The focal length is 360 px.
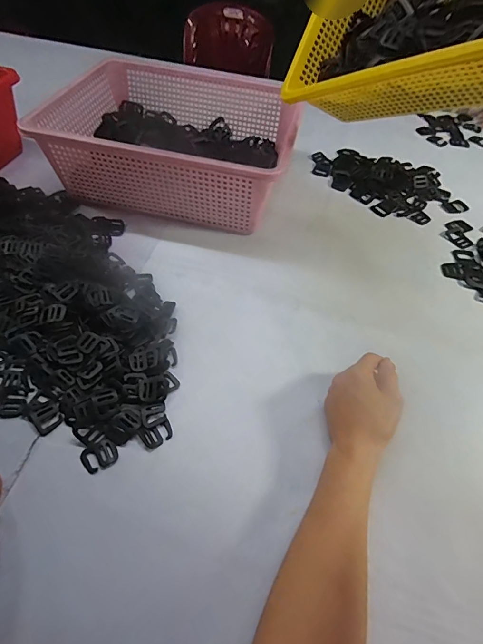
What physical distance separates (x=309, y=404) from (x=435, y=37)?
1.362ft

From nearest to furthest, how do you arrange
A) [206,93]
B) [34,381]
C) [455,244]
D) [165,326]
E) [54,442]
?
[54,442], [34,381], [165,326], [455,244], [206,93]

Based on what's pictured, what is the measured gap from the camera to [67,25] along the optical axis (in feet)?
7.041

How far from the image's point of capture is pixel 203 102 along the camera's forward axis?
2.255ft

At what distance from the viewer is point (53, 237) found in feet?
1.699

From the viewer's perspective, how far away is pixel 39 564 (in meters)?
0.302

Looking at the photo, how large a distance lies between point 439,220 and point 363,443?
497 mm

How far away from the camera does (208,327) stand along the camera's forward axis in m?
0.465

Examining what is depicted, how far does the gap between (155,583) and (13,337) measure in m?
0.301

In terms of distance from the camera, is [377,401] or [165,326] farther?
[165,326]

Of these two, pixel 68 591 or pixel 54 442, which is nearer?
pixel 68 591

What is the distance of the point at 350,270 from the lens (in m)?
0.534

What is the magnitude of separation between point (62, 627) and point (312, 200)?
2.112 ft

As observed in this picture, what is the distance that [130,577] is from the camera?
1.003ft

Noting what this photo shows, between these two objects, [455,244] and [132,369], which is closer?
[132,369]

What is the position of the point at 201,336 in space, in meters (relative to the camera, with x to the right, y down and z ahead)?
(-0.051, 0.019, 0.456)

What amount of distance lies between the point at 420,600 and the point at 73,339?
0.420m

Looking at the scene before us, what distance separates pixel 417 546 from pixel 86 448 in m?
0.326

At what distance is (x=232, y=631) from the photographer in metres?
0.287

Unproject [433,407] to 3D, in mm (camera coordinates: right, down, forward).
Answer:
(225, 101, 423)

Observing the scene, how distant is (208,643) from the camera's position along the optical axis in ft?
0.929

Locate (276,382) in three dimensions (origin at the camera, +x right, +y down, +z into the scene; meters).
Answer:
(0.042, 0.071, 0.427)

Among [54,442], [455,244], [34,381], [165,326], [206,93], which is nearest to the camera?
[54,442]
